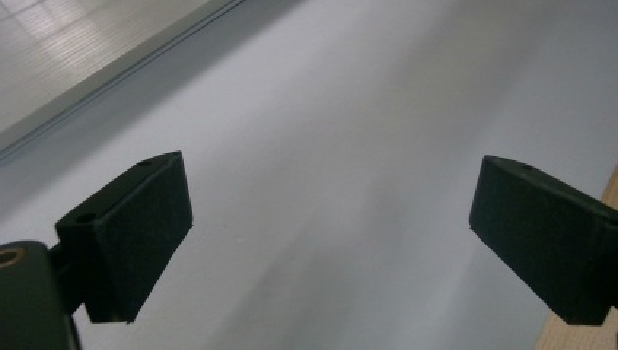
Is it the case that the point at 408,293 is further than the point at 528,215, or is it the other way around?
the point at 408,293

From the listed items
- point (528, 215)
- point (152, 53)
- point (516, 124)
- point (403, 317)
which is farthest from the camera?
point (152, 53)

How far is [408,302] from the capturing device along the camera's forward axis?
0.131m

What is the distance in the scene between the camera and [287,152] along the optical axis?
17.6cm

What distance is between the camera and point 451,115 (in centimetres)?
18.4

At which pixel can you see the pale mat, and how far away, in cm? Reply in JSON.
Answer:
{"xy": [328, 131], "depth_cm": 18.2}

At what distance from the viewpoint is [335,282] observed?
0.137 m

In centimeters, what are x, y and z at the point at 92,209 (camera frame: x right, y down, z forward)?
(-4.7, 0.7, 6.8)

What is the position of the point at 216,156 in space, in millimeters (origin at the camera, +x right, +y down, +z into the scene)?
(-52, -10, 177)

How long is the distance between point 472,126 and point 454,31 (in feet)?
0.291

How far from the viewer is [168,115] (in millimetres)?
195

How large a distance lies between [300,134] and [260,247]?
6.9cm

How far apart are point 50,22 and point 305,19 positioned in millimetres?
190

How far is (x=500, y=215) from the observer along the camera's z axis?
0.080 meters

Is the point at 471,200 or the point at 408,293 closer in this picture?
the point at 408,293

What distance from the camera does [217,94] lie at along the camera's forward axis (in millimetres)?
203

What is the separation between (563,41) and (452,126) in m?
0.116

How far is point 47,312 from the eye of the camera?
0.163ft
